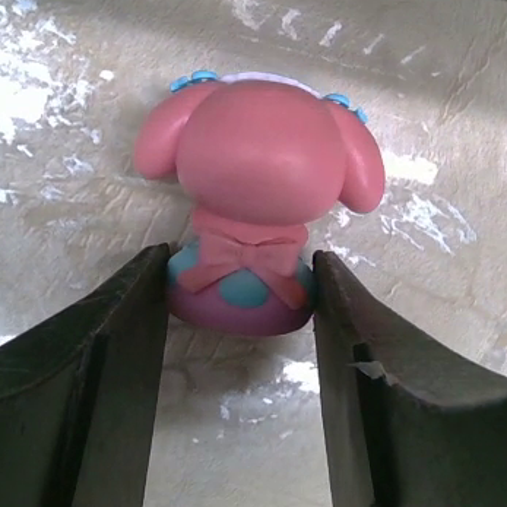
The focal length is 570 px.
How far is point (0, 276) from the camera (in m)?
0.143
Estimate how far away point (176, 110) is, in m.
0.130
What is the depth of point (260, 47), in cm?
15.7
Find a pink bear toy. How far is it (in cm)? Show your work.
Pixel: (265, 151)
Opposite edges: (211, 327), (286, 79)
Size in pixels = sqrt((286 - 211)^2 + (327 - 79)^2) = 259 px
Real size: about 6.0 cm
Distance = focal length * real size / size in pixels = 570 * 6.0 / 259 = 13.2 cm
